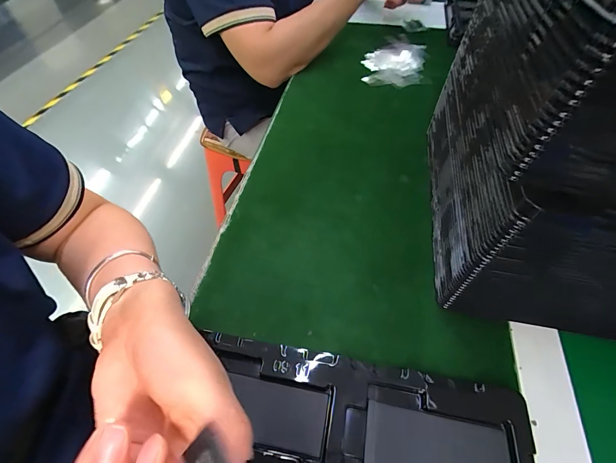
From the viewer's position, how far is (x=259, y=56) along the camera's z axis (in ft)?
1.82

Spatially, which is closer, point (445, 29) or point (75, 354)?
point (75, 354)

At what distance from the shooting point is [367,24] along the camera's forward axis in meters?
0.71

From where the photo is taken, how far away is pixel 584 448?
22.9 centimetres

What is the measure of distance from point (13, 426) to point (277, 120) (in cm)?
42.8

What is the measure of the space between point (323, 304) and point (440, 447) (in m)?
0.14

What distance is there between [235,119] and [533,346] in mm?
704

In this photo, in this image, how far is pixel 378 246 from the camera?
357mm

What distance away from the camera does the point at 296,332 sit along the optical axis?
0.959 feet

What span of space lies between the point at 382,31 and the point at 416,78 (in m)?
0.25

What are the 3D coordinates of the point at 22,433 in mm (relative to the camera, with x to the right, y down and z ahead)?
(-207, 146, 234)

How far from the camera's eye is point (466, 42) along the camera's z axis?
1.117 feet

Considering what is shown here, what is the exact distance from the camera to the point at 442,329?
296 mm

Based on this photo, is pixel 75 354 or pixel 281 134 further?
pixel 281 134

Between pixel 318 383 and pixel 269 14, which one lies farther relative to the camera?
pixel 269 14

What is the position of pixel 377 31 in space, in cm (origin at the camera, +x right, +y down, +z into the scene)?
(15.7, -45.2, 72.8)

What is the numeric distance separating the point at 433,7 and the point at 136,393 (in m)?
0.94

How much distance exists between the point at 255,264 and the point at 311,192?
11.6 centimetres

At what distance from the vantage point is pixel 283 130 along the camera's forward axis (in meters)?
0.46

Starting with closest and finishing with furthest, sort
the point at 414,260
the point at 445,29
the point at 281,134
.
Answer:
the point at 414,260 < the point at 281,134 < the point at 445,29

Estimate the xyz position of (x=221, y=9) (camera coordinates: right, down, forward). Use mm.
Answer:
(-140, -361, 524)

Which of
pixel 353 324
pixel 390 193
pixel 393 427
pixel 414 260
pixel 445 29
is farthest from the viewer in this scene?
pixel 445 29

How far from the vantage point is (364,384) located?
10.00 inches
